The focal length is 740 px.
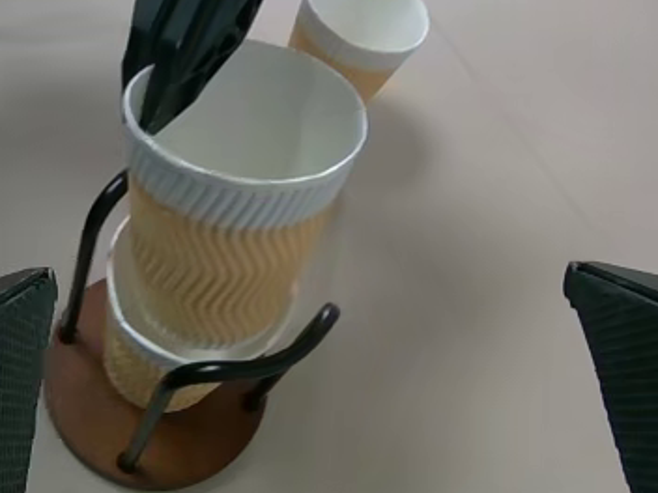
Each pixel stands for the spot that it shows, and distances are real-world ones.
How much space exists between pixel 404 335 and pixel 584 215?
18.3 centimetres

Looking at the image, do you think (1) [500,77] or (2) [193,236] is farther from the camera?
(1) [500,77]

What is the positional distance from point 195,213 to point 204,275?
0.03 m

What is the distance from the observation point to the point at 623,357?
9.7cm

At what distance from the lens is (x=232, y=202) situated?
0.20 m

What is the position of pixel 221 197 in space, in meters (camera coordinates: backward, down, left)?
(-0.200, -0.014, 0.030)

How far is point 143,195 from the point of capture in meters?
0.21

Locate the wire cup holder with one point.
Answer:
(176, 449)

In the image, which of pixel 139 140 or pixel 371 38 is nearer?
pixel 139 140

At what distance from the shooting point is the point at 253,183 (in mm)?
196

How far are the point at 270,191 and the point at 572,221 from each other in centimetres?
36.0

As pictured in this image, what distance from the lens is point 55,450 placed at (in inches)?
12.36

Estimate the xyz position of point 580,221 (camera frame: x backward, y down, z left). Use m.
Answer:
(-0.516, -0.018, -0.166)

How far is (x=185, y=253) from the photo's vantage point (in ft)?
0.73

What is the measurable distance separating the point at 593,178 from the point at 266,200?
0.40 metres

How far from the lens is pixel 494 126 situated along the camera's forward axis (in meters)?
0.53

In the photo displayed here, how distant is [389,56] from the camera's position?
413 mm

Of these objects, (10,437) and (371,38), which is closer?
(10,437)
